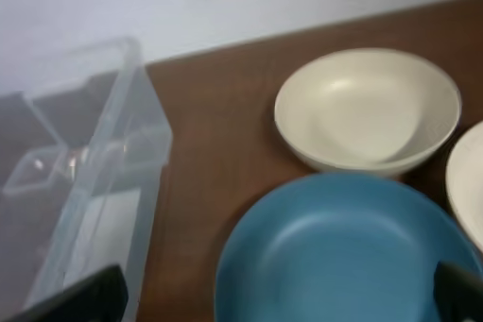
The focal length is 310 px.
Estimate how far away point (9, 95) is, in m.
0.397
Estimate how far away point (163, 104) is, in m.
0.501
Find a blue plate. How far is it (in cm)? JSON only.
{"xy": [345, 255], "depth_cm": 29.1}
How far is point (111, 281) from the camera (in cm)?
8.7
